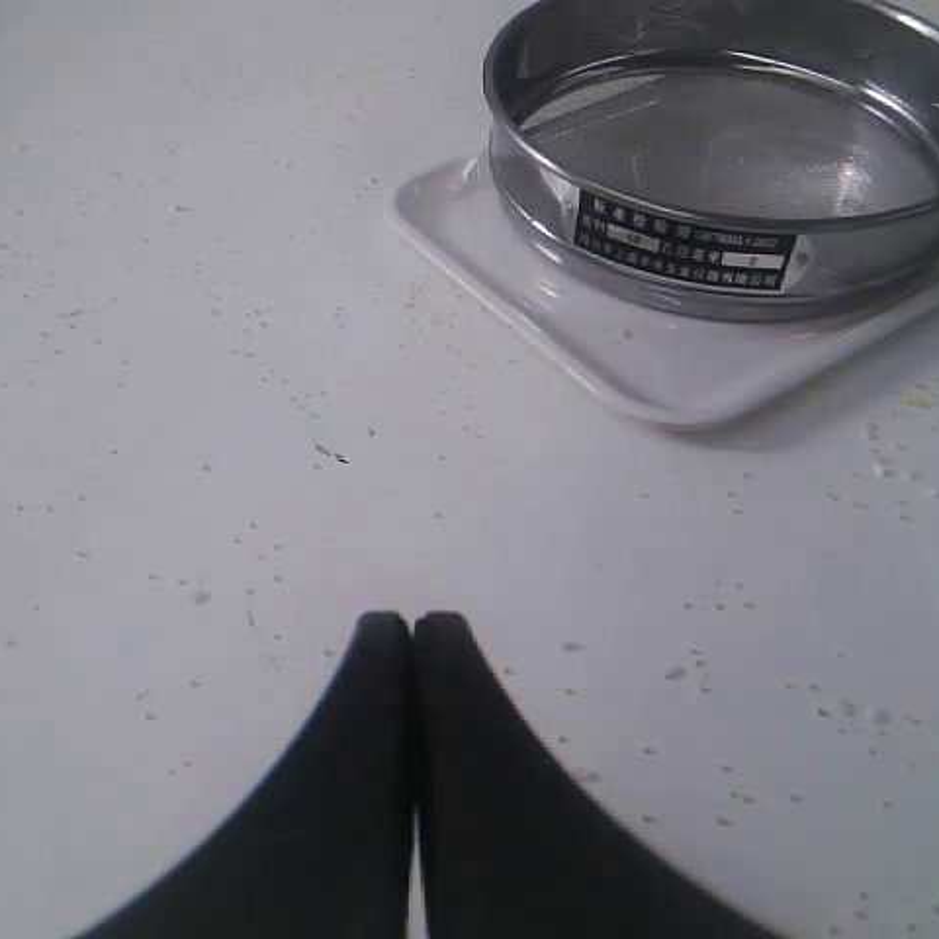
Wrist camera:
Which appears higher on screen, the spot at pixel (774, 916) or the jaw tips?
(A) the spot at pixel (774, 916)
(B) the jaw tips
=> B
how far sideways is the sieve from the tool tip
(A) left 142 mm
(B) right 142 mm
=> B
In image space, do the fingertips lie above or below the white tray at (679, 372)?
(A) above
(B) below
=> B
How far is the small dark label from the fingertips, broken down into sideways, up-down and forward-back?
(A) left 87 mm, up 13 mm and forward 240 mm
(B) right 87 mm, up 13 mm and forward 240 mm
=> B
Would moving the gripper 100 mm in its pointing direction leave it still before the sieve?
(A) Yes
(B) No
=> A
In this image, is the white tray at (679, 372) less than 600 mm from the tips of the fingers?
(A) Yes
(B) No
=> A
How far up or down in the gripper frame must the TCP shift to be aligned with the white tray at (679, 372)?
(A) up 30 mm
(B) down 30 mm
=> B
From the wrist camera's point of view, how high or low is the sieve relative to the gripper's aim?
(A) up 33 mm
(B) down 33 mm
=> A
